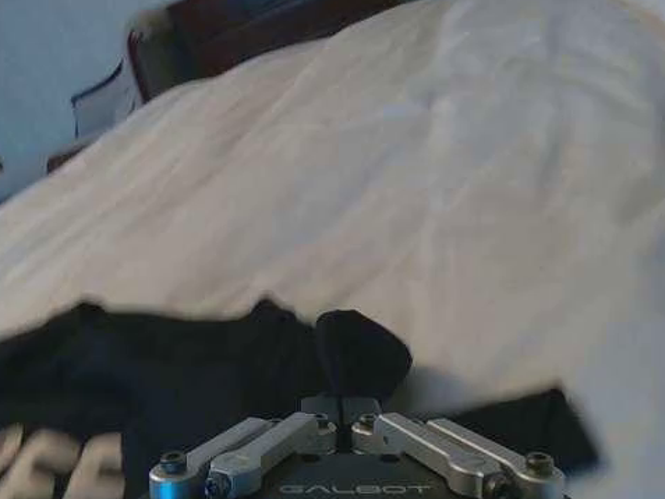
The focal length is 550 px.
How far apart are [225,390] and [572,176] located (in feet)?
0.897

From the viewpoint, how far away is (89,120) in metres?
3.735

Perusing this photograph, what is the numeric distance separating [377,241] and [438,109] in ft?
0.734

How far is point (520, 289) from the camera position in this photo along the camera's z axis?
0.289 metres

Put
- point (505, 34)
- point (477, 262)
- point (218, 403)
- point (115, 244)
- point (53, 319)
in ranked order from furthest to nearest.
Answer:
point (505, 34) > point (115, 244) > point (53, 319) > point (477, 262) > point (218, 403)

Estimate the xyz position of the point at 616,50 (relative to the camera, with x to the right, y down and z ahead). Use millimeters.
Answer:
(275, -192, 550)

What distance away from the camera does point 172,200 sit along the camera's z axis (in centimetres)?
65.7

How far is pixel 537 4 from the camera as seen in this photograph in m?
0.746

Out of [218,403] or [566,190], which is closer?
[218,403]

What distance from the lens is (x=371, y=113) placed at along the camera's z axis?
652 mm

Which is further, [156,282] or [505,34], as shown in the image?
[505,34]

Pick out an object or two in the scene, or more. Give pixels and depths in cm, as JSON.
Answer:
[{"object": "black fabric", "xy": [39, 431], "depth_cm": 30.1}]

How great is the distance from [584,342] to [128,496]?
22.2 centimetres

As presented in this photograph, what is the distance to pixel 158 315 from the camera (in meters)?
0.387

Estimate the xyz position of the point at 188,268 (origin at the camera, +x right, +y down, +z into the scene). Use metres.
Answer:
(-0.125, 0.016, 0.473)

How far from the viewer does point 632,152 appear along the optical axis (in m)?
0.380

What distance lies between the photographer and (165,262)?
0.498m

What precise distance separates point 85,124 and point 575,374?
160.53 inches
